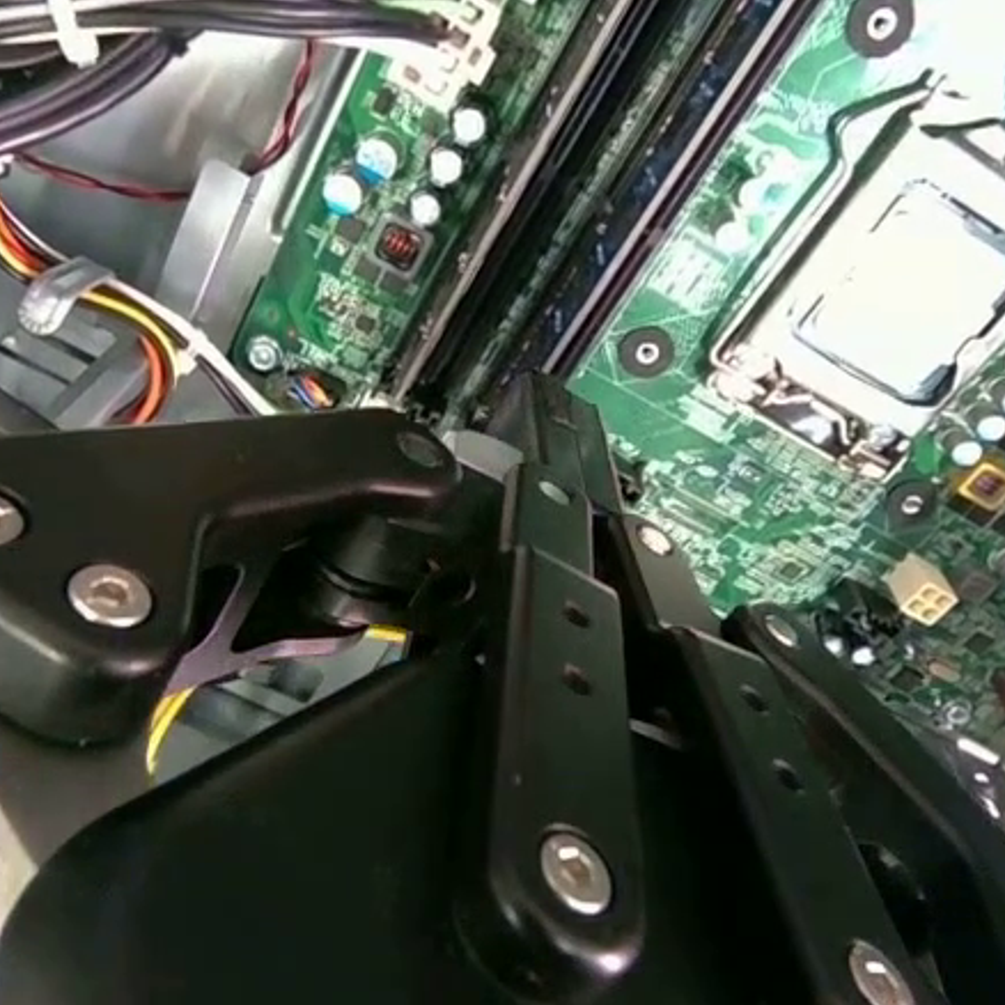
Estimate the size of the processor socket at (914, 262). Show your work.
Physical size: about 7.2 cm
Opposite edges: (807, 441), (997, 124)
Apparent size = sqrt((997 - 807)^2 + (441 - 124)^2) = 370 px
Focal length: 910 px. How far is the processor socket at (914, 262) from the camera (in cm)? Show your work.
Depth = focal length * physical size / apparent size = 910 * 7.2 / 370 = 17.7 cm
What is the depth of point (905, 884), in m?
0.097
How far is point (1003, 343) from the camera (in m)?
0.187
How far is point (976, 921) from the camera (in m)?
0.087
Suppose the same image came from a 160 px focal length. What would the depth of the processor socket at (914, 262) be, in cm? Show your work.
Depth = focal length * physical size / apparent size = 160 * 7.2 / 370 = 3.1 cm
